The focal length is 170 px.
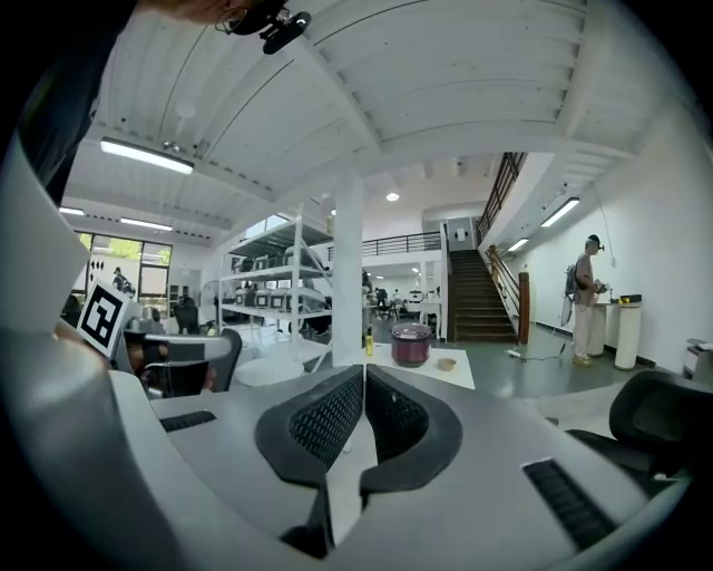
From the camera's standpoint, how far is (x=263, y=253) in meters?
2.288

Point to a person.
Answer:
[583,296]

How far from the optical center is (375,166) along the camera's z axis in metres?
1.672

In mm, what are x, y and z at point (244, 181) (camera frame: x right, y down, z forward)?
(-1799, -1548, 1970)

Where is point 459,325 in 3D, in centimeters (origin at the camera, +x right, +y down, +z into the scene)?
(200.4, 85.9, 322.5)

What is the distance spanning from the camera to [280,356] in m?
1.377

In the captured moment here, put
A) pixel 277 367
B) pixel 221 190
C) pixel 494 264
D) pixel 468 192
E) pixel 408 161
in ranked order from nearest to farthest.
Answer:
pixel 277 367 < pixel 408 161 < pixel 221 190 < pixel 494 264 < pixel 468 192

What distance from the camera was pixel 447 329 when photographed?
2.917 metres

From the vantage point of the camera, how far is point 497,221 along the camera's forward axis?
131.65 inches

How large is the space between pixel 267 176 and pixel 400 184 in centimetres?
696.7

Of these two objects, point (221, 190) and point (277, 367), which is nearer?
point (277, 367)

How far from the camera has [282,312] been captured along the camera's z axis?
1.501 m

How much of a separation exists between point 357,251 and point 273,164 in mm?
1692

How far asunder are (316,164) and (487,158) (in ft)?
22.713

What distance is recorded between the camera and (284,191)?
91.08 inches

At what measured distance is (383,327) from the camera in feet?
15.403

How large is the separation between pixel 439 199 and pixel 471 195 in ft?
4.819

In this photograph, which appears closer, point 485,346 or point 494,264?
point 485,346
